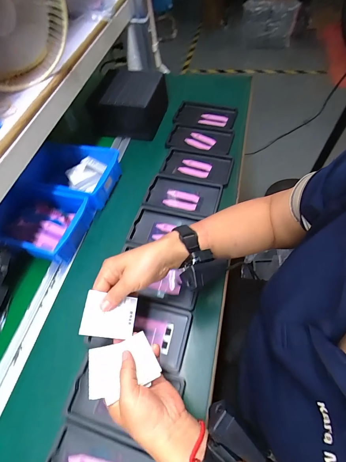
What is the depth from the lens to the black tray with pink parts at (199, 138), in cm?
67.4
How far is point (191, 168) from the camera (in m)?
0.624
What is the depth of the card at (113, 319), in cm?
35.9
